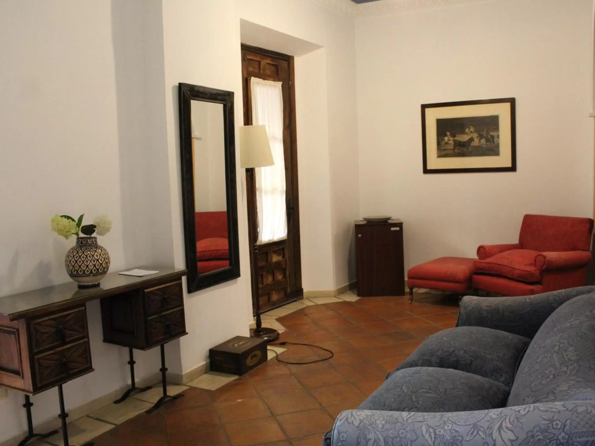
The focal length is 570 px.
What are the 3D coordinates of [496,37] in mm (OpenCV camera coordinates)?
(2276, -2114, 6406)

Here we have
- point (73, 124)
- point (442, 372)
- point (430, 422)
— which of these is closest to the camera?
point (430, 422)

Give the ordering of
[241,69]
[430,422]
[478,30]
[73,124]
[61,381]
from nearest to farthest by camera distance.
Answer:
[430,422] → [61,381] → [73,124] → [241,69] → [478,30]

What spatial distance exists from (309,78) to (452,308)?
9.79ft

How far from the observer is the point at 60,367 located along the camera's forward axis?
2988 mm

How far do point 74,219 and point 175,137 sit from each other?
900 millimetres

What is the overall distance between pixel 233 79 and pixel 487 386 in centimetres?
314

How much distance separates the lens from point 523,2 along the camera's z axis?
6.26 meters

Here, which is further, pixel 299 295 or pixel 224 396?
pixel 299 295

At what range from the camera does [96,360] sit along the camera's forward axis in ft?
12.1

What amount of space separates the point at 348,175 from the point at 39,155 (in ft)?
13.5

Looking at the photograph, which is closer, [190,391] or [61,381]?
[61,381]

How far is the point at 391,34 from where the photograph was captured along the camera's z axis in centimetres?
686

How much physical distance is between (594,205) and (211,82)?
433 cm

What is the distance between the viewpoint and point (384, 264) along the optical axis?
6.52 m

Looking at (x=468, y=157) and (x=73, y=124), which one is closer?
(x=73, y=124)

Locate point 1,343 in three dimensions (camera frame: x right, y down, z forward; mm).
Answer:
(-1529, 622, 2949)

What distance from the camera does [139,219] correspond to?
403cm

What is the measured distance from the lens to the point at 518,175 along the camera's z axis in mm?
6451

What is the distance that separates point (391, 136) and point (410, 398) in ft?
16.7

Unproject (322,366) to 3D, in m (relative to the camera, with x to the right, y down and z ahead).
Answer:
(0.19, 1.10, 4.33)

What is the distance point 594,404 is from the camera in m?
1.43

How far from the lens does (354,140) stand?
23.0ft
